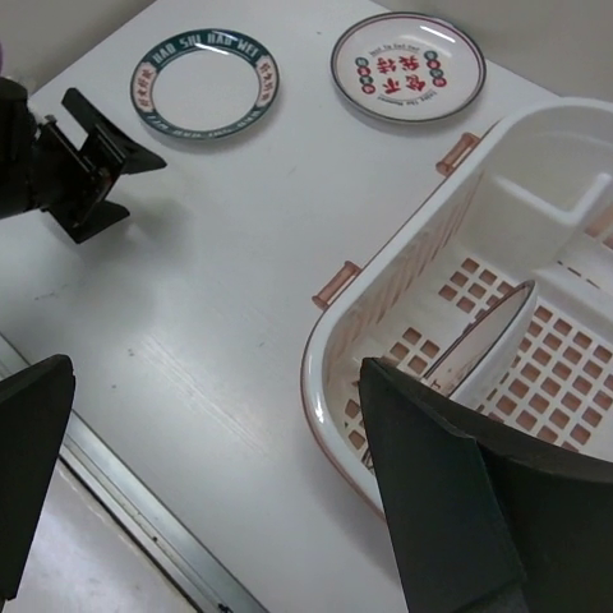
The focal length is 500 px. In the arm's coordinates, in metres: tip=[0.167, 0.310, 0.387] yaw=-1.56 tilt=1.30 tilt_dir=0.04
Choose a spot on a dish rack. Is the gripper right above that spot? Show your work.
Dish rack: pixel (335, 335)
Spot straight below the gripper: (265, 482)
Error right in the picture ≈ 0.061 m
Error up in the picture ≈ 0.094 m
Picture right, in the arm's axes = (cos(yaw), sin(yaw)) = (cos(-1.56), sin(-1.56)) = (0.011, -1.000)
Picture up, in the arm's axes = (-sin(yaw), cos(yaw)) = (1.000, 0.011)
Move = error right · picture right + error up · picture up = 0.061 · (0.011, -1.000) + 0.094 · (1.000, 0.011) = (0.095, -0.060) m
New position = tip + move = (0.167, 0.310) + (0.095, -0.060) = (0.262, 0.250) m
Distance to move = √(0.095² + (-0.060)²) = 0.112 m
Lined up (within 0.02 m)? 0.112 ≥ 0.02, so no
